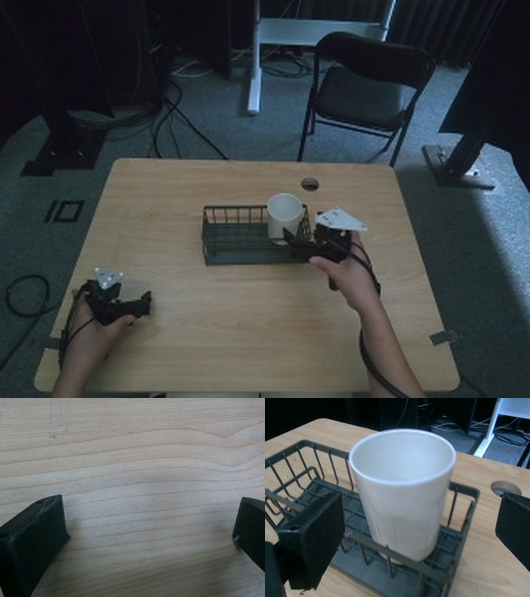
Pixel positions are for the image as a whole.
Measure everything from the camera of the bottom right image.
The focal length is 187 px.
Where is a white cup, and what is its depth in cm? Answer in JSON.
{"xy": [404, 489], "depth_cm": 10.5}
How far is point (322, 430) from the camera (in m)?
0.515
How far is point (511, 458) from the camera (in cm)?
144.5
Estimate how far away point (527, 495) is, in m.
0.311
